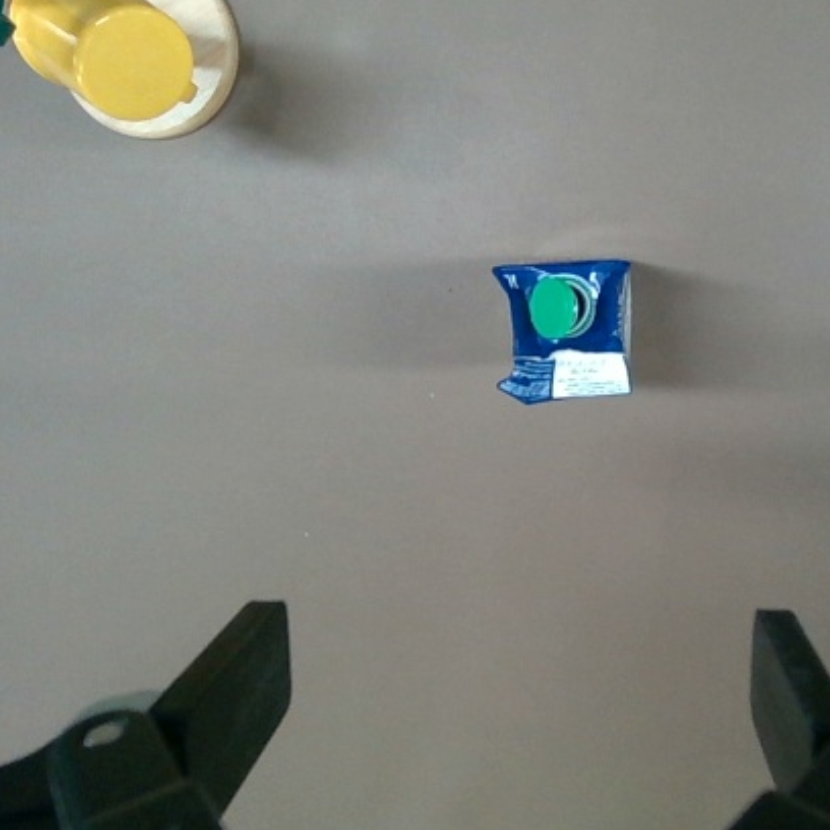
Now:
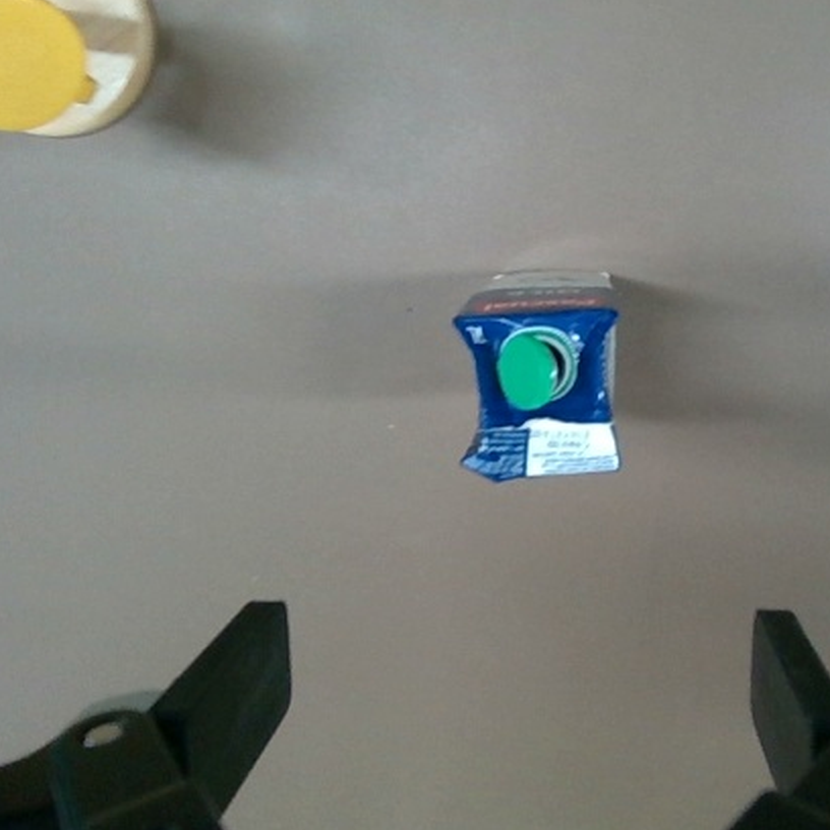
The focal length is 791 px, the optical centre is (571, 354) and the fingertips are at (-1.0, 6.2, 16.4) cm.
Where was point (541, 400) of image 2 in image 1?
[564, 331]
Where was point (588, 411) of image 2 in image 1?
[605, 343]
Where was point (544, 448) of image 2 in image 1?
[567, 375]
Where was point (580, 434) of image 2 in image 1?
[597, 362]
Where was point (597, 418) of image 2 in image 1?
[611, 348]
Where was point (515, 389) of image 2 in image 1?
[543, 322]
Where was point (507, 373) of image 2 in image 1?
[537, 309]
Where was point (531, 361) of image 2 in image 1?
[557, 297]
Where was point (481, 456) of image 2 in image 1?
[514, 380]
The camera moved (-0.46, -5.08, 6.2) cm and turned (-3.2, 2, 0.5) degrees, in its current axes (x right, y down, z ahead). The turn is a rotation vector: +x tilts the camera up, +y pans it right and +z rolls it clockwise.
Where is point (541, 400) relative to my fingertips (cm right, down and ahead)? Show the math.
Match in image 1: (564, 331)
Lens distortion: small
With the camera's turn undone = (564, 331) rotated by (3.2, -2, -0.5) degrees = (536, 287)
Disparity in y = 287 - 400 = -113 px
Pixels from centre = 287 - 354 = -67 px
Depth = (focal length * move down - pixels from centre * move ahead) / disparity = (791 * (-5.08) - (-67) * 6.2) / (-113) = (-4018.28 - (-415.4)) / (-113) = -3602.88 / (-113) = 31.9 cm
Right of the camera = (x - centre x) * depth / focal length = (541 - 571) * 31.9 / 791 = -1.2 cm
Down from the camera = (y - centre y) * depth / focal length = (400 - 354) * 31.9 / 791 = 1.9 cm
From the fingertips = (right, down, depth) - fingertips = (-1.2, 1.9, 31.9) - (-1.0, 6.2, 16.4) = (-0.2, -4.3, 15.5) cm
Would the fingertips close on that exact spot? no
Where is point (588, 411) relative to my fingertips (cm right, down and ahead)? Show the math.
Match in image 1: (605, 343)
Lens distortion: small
With the camera's turn undone = (605, 343) rotated by (3.2, -2, -0.5) degrees = (577, 299)
Disparity in y = 299 - 411 = -112 px
Pixels from centre = 299 - 354 = -55 px
Depth = (focal length * move down - pixels from centre * move ahead) / disparity = (791 * (-5.08) - (-55) * 6.2) / (-112) = (-4018.28 - (-341)) / (-112) = -3677.28 / (-112) = 32.8 cm
Right of the camera = (x - centre x) * depth / focal length = (588 - 571) * 32.8 / 791 = 0.7 cm
Down from the camera = (y - centre y) * depth / focal length = (411 - 354) * 32.8 / 791 = 2.4 cm
From the fingertips = (right, down, depth) - fingertips = (0.7, 2.4, 32.8) - (-1.0, 6.2, 16.4) = (1.7, -3.8, 16.4) cm
Would the fingertips close on that exact spot? no
